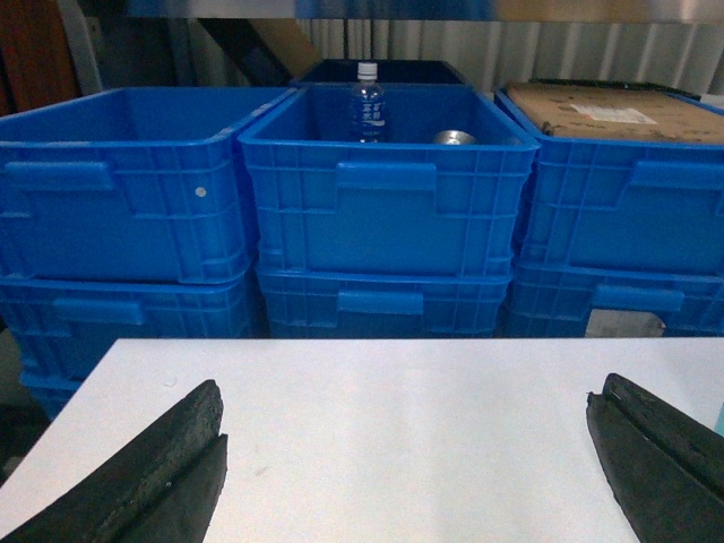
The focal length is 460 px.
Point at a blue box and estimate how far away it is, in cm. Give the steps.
Pixel: (405, 206)
Endpoints: (253, 181), (524, 181)
Size in the image = 524 - 253 = 271 px
Actual size ≈ 28.8 cm
Distance = focal length · actual size / size in the image = 460 · 28.8 / 271 = 48.9 cm
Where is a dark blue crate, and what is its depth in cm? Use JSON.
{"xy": [637, 206], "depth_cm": 52.1}
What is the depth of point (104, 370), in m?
0.478
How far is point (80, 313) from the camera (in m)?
0.527
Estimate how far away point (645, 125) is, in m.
0.610
